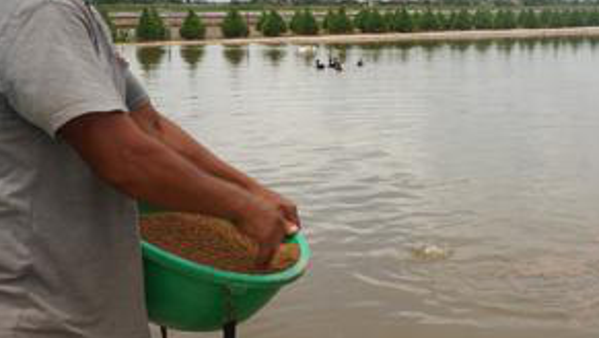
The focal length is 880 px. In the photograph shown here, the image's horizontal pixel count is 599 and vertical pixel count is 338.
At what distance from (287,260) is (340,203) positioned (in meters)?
7.66

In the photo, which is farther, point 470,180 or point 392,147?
point 392,147

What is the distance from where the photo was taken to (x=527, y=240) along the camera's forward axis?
8055mm

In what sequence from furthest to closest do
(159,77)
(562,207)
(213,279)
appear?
(159,77), (562,207), (213,279)

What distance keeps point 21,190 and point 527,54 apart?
38.3m

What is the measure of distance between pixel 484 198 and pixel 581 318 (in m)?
3.74

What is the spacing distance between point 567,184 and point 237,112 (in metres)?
9.17

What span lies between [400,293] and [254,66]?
25408 millimetres

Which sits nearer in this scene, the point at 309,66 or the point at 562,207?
the point at 562,207

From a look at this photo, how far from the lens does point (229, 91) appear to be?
22740mm

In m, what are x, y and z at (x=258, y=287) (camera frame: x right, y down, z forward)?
(-0.09, 0.26, 2.02)

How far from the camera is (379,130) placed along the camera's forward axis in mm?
15113

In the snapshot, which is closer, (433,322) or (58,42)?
(58,42)

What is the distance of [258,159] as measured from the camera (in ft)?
41.4

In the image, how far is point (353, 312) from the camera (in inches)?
255

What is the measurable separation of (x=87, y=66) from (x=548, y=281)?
581 cm

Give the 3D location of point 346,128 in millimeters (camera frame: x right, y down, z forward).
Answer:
(840, -705, 15426)

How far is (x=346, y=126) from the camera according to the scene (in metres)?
15.7

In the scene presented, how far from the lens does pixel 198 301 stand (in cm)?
209

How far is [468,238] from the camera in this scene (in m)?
8.20

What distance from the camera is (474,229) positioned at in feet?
27.8

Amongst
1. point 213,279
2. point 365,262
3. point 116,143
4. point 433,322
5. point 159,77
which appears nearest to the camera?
point 116,143

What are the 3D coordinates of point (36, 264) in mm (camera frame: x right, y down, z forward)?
(-516, 187, 1840)
